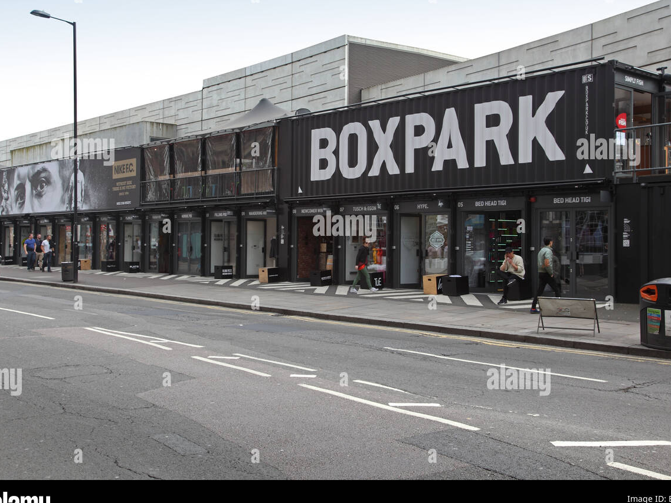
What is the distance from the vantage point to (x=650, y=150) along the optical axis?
18.6 meters

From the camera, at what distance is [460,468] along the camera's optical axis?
512 centimetres

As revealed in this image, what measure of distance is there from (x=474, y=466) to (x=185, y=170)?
95.8 ft

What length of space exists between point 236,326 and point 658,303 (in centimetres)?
852

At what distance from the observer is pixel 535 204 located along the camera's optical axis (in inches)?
756

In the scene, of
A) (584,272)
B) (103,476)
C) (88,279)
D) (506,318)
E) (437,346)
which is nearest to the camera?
(103,476)

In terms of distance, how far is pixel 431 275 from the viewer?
69.5 ft

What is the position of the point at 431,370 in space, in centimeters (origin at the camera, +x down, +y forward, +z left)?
(176, 952, -143)

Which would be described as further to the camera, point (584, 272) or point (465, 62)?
point (465, 62)

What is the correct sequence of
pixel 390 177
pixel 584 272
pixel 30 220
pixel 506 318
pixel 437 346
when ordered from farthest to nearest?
pixel 30 220 > pixel 390 177 > pixel 584 272 > pixel 506 318 > pixel 437 346

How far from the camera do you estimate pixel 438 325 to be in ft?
46.4

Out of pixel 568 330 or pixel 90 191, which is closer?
pixel 568 330

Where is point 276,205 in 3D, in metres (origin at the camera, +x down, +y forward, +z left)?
(-1.99, 27.77, 2.55)

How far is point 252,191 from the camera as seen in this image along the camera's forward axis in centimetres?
2877

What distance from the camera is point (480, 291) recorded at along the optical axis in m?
21.1

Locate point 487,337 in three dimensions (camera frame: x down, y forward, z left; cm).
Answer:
(179, 1325, -316)

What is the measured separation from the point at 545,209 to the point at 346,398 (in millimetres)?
13311

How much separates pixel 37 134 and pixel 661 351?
61472 millimetres

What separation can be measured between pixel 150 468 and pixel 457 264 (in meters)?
17.2

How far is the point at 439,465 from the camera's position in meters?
5.17

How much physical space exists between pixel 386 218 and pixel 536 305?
27.5 ft

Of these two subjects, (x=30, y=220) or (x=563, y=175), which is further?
(x=30, y=220)

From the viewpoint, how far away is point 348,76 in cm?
3526
